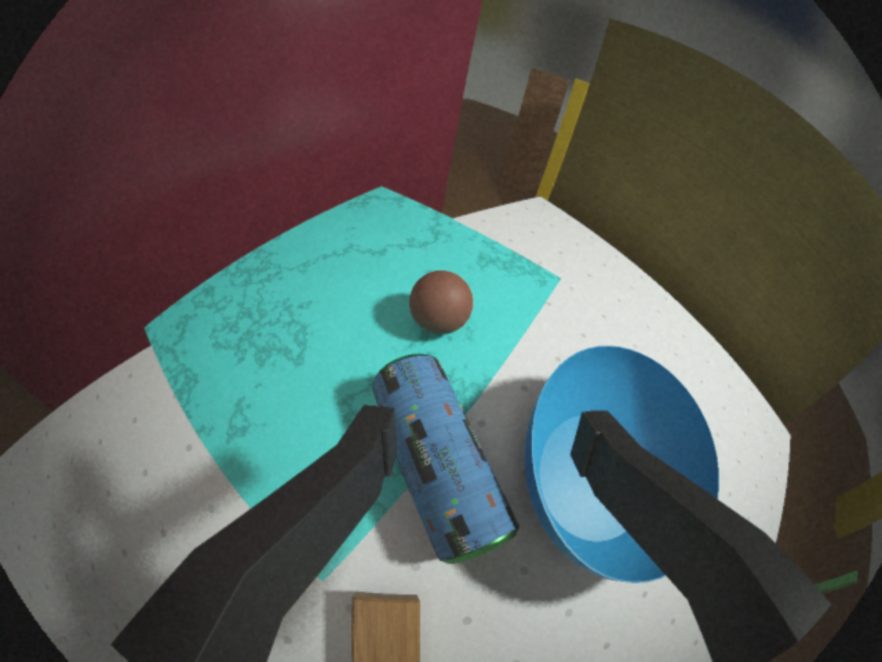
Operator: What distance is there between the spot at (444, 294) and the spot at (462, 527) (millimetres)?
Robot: 168 mm
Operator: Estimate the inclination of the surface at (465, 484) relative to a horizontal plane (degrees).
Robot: 1 deg
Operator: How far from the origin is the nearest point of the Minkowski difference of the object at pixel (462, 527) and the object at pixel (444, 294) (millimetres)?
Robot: 36 mm
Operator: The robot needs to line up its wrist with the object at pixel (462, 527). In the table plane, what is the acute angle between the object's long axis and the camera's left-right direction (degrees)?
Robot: 67 deg
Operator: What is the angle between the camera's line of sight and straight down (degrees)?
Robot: 39 deg
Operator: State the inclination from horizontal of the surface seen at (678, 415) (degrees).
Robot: 69 deg
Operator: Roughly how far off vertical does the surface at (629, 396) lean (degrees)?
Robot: 35 deg
